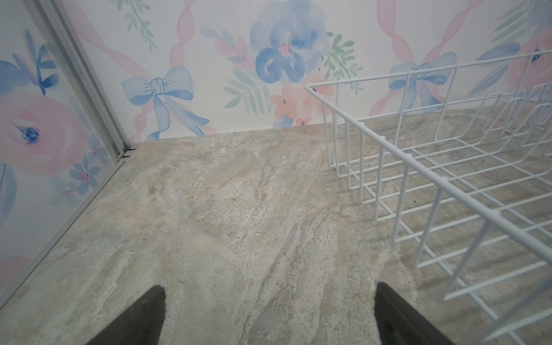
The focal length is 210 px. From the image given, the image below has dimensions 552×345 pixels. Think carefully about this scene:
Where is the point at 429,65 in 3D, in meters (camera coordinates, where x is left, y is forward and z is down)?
(-0.332, 0.468, -0.217)

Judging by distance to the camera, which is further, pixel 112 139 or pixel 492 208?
pixel 112 139

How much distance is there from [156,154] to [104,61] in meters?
0.192

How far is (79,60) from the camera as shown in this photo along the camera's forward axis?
35.9 cm

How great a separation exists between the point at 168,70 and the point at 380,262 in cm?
46.4

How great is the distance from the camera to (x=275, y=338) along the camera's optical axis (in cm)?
15.8

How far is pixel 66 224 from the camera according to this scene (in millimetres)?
318

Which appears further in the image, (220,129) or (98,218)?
(220,129)

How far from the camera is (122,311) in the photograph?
0.174m

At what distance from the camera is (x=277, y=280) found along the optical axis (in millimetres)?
194

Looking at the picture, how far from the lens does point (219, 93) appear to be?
0.440m

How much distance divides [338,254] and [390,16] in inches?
17.26

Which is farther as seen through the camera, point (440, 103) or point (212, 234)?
point (440, 103)

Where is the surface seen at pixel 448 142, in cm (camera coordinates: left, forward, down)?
(-30.2, 37.7, -4.9)

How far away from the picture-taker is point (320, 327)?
0.163 meters

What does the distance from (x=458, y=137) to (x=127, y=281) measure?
539 mm

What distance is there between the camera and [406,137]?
0.397 m

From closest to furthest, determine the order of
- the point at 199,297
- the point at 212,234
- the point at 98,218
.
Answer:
the point at 199,297 < the point at 212,234 < the point at 98,218

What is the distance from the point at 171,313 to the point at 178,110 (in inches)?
15.26

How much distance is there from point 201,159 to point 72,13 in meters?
0.316

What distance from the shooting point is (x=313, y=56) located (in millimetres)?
428

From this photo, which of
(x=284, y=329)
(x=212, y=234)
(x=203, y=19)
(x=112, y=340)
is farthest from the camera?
(x=203, y=19)

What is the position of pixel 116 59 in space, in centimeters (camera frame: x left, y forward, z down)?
(30.7, 38.3, -20.2)
